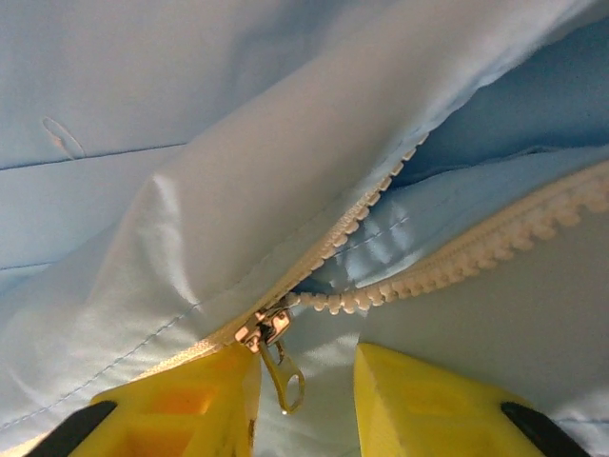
displacement to the metal zipper slider near (x=262, y=328), fingertip origin, gripper axes
No need to be exact.
Left by 1 cm; up by 1 cm; forward by 0 cm.
